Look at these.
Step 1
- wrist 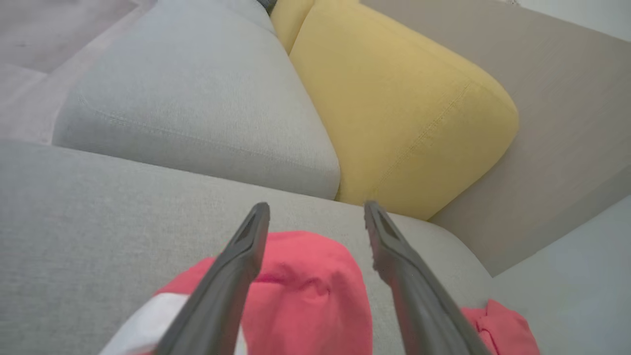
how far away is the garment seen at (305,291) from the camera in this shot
About 0.143 meters
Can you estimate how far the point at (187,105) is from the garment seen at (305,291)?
About 0.432 meters
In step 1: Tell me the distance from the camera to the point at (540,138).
About 0.566 meters
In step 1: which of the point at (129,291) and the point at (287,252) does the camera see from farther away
The point at (129,291)
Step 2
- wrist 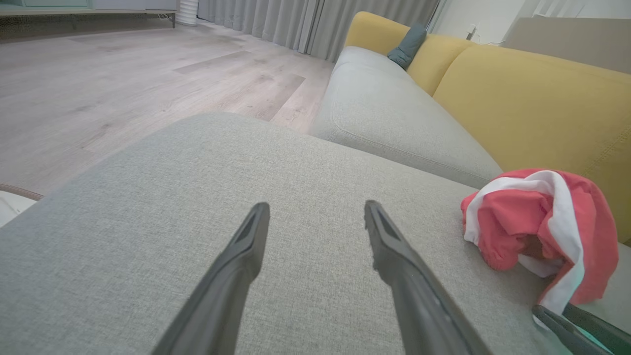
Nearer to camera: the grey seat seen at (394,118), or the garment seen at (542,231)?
The garment
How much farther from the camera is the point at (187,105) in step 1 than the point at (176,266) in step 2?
0.260 meters
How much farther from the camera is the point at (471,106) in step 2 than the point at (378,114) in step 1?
0.429 meters
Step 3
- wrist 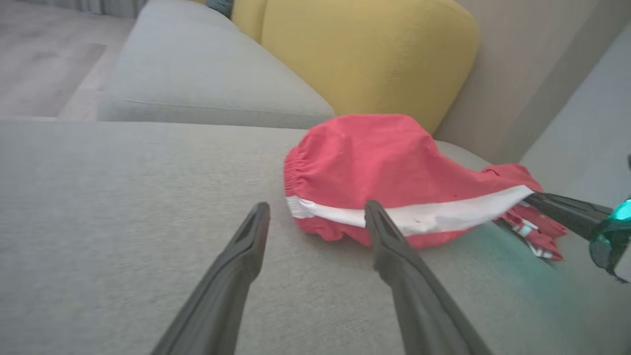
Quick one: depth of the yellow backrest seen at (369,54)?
About 0.627 meters
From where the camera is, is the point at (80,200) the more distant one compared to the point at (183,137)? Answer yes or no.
No
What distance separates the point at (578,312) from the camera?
About 0.258 meters
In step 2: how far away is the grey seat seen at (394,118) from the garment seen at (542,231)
About 0.522 meters
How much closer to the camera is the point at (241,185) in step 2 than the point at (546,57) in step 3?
0.287 meters
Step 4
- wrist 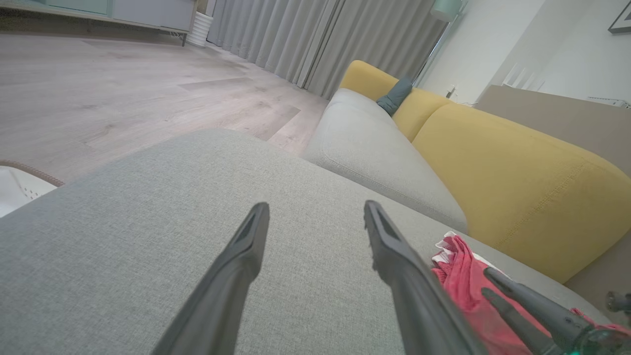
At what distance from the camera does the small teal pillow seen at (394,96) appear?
About 2.350 meters
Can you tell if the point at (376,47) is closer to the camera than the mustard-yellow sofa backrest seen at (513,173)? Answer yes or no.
No
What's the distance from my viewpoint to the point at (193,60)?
About 2.262 meters
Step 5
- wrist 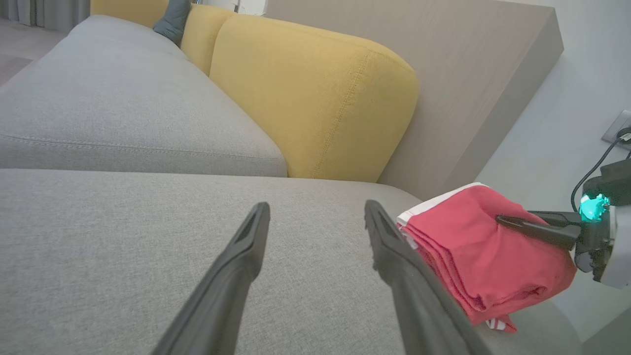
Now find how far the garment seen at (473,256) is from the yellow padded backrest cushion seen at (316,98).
About 0.495 meters
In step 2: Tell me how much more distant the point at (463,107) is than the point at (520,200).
About 0.871 meters
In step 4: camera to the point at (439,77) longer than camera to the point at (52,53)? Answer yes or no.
Yes
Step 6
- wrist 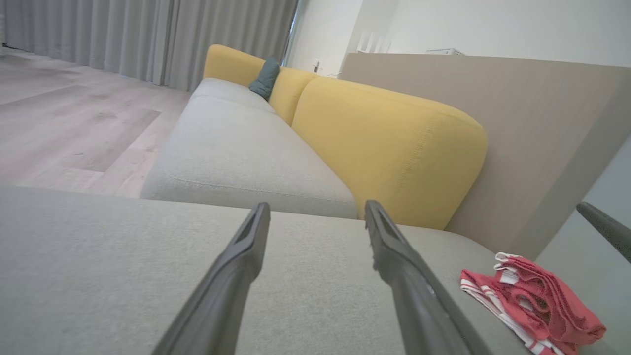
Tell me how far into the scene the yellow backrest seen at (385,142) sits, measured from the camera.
About 0.732 meters
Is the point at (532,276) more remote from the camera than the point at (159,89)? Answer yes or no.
No
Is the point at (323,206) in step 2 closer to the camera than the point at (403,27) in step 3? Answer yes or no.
Yes
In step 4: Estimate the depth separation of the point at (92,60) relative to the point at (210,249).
About 1.110 meters
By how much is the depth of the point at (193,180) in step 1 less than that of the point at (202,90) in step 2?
1.048 meters
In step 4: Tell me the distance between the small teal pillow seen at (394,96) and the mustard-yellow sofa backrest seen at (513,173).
About 1.833 meters
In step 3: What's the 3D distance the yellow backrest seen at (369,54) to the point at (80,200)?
About 0.660 meters
